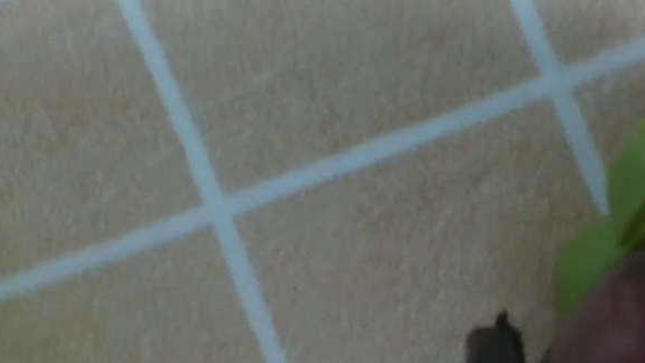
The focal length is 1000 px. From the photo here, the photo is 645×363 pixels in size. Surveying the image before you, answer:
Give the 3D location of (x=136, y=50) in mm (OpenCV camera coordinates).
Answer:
(-26, -18, 144)

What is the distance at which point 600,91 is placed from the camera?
130 millimetres

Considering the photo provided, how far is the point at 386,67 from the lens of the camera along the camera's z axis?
0.136 metres

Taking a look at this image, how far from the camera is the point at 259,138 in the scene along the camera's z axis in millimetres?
141

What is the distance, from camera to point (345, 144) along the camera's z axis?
13.8 cm

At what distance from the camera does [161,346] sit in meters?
0.146

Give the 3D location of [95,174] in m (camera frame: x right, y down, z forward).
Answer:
(-0.032, -0.001, 0.146)

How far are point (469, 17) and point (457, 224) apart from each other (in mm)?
28

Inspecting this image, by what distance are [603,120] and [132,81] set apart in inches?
2.58

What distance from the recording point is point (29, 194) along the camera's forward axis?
5.86 inches

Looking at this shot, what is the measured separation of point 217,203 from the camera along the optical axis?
0.468ft

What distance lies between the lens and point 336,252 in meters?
0.139

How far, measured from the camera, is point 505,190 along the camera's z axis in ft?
0.437

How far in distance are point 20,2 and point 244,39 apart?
3.3cm

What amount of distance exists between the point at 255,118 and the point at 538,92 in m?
0.039

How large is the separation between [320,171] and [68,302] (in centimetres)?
4.2

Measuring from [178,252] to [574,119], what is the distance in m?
0.058

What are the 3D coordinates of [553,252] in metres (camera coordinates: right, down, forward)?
(0.031, 0.009, 0.132)
